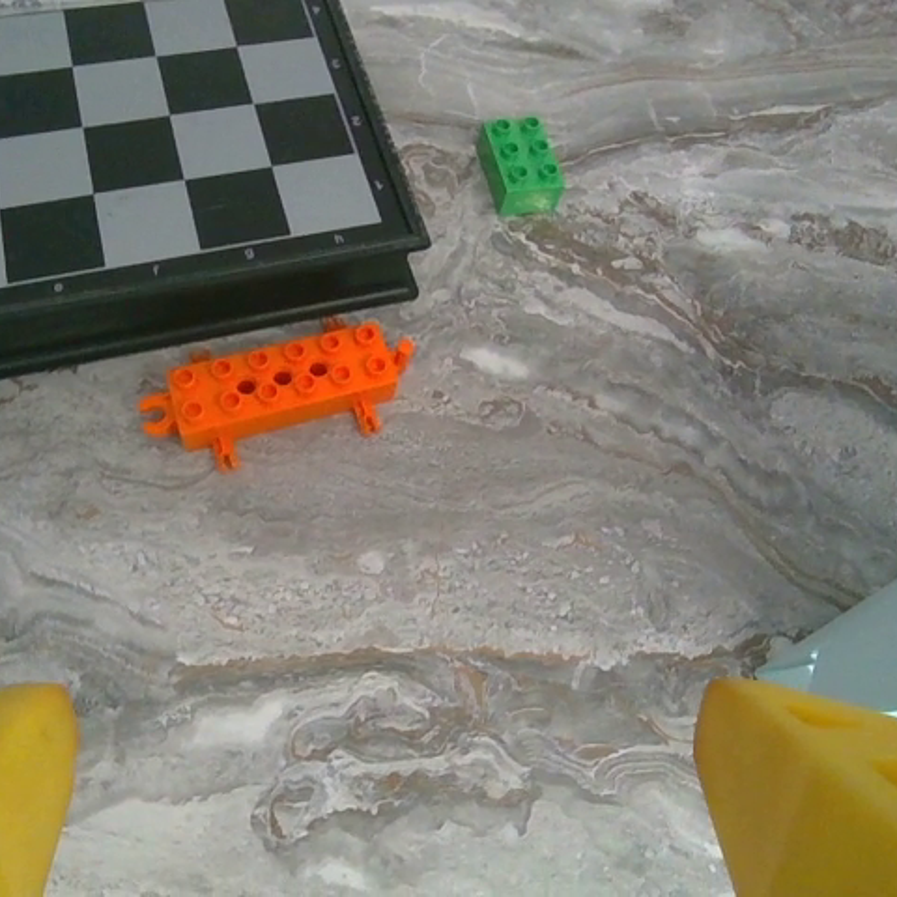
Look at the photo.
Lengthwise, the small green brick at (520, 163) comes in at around 5.3 cm.
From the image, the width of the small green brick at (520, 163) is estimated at 3.6 cm.
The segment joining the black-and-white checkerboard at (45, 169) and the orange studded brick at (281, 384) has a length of 14.3 cm.
